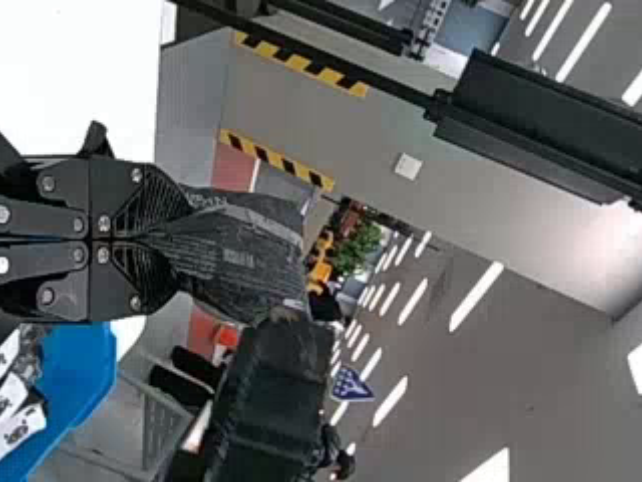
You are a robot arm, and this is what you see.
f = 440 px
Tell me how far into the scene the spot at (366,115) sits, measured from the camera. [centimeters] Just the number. 243.1
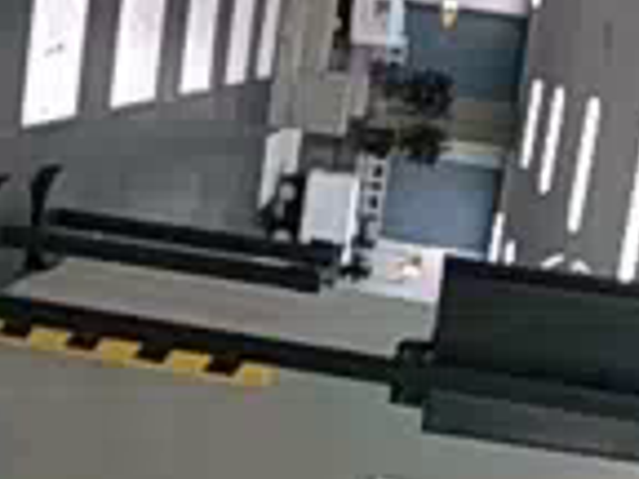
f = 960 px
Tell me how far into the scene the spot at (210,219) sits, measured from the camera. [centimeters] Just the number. 539.4
